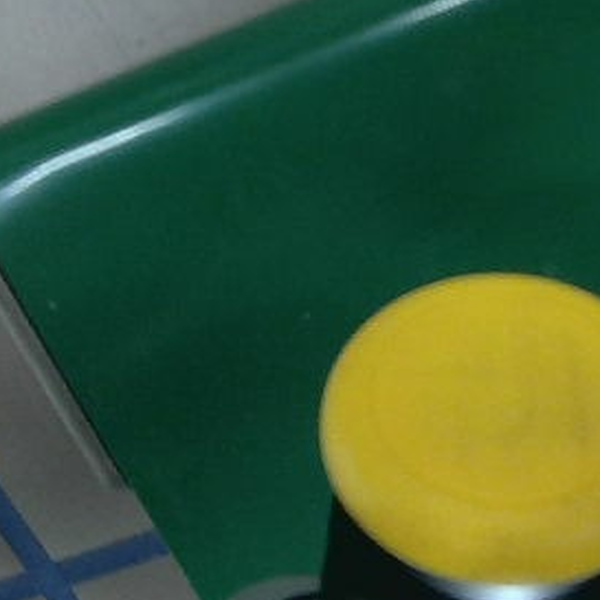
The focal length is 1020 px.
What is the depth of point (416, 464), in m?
0.125
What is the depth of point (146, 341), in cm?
19.5
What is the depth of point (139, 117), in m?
0.180
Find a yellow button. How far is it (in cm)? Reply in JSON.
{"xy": [508, 420], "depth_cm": 12.7}
